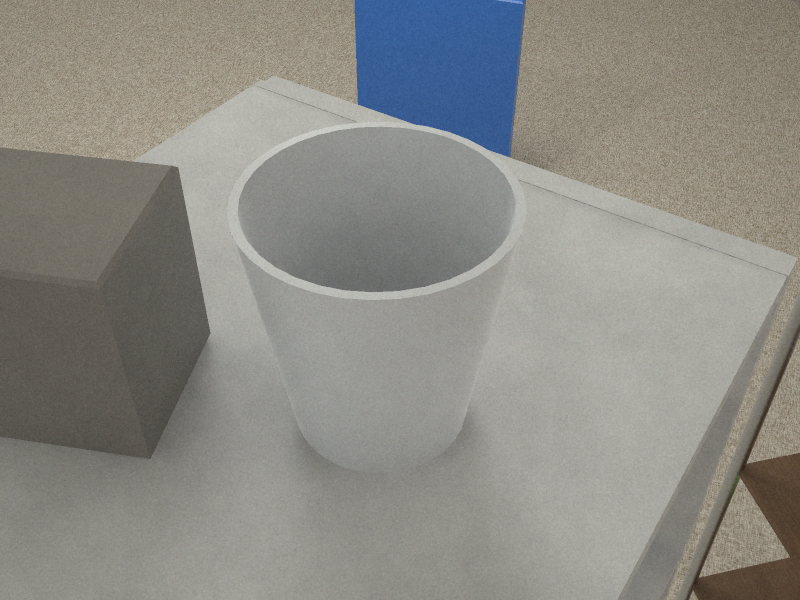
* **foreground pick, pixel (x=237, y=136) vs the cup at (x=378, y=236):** The cup at (x=378, y=236).
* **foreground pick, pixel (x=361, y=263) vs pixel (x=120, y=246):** Pixel (x=120, y=246).
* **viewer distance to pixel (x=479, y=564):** 27.2 centimeters.
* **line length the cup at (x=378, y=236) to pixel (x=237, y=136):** 16.7 centimeters.
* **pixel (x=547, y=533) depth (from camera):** 28.0 centimeters.
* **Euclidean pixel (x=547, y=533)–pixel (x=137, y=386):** 13.5 centimeters.
